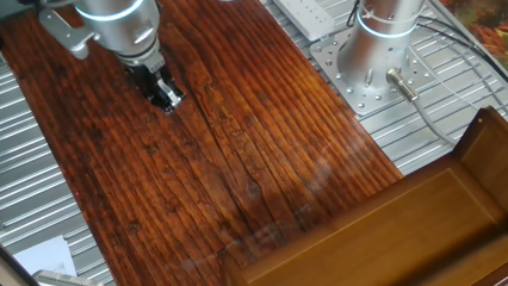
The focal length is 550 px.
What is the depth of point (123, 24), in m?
0.718
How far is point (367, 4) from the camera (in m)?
1.076
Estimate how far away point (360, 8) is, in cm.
111.1
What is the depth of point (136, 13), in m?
0.721
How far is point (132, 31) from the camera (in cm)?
73.7
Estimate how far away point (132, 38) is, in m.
0.748
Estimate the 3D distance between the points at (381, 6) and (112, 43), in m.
0.545
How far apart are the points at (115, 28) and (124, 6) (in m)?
0.041
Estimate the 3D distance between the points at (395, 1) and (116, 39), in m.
0.550
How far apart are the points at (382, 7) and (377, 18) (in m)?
0.030
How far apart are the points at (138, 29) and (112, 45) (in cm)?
4.7
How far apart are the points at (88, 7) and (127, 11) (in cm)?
4.8
